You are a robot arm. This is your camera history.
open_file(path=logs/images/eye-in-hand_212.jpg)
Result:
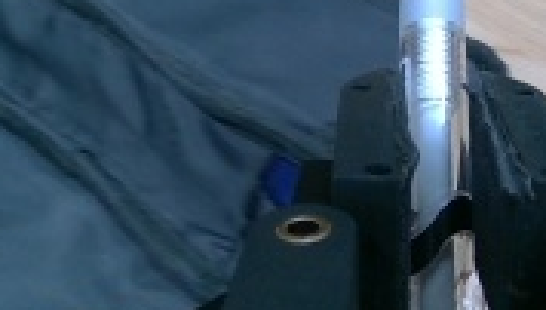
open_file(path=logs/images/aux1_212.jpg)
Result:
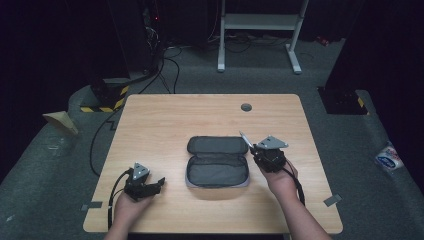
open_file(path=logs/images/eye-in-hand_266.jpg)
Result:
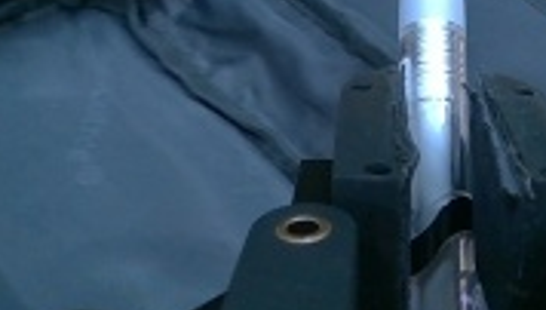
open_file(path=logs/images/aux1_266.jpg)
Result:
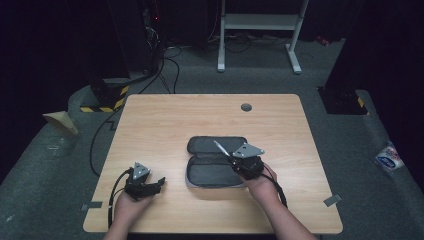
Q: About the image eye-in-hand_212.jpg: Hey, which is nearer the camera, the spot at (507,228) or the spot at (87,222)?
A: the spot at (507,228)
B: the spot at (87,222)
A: A
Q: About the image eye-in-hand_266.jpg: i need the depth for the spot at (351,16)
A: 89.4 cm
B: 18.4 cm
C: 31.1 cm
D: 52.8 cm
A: B
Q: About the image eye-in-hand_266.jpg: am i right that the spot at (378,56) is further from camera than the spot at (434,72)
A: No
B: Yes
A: B
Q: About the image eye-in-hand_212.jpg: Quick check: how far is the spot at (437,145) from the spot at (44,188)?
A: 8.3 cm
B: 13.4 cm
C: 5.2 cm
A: B
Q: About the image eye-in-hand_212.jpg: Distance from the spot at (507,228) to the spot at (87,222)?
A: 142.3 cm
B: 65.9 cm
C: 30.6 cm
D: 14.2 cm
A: D
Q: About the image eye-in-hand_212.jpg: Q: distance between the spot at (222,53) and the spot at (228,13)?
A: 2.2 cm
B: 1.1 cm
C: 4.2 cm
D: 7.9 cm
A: A
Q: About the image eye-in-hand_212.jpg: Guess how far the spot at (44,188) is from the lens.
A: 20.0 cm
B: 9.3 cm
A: A
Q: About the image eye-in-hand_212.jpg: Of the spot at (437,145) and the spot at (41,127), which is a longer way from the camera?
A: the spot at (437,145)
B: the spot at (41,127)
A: B
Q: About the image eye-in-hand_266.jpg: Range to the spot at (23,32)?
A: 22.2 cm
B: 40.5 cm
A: A
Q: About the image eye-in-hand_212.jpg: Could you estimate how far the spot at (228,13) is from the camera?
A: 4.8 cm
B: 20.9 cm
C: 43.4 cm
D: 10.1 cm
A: B
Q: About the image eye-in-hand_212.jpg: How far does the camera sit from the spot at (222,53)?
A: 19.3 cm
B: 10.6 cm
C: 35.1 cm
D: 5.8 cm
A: A
